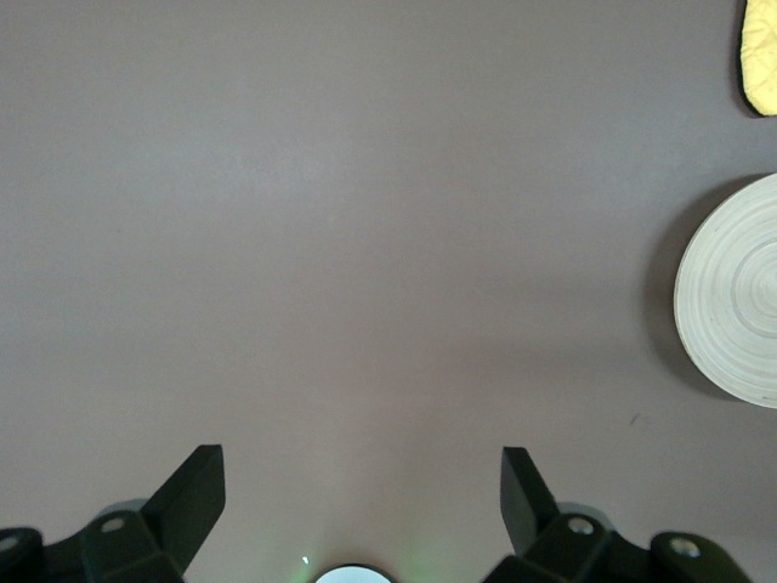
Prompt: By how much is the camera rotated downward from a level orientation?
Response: roughly 81 deg

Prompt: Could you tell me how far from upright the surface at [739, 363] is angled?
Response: roughly 76 deg

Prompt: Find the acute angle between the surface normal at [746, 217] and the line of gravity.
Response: roughly 13 deg

